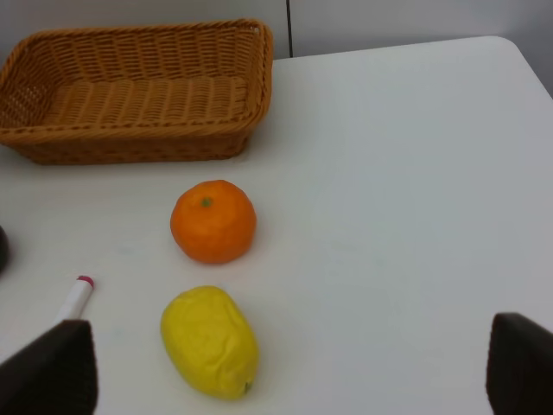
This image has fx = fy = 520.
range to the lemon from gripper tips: 9.3 in
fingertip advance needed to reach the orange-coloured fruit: 11.1 in
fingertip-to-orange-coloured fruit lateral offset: left: 2.1 in
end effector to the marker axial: 10.3 in
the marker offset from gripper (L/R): left: 6.6 in
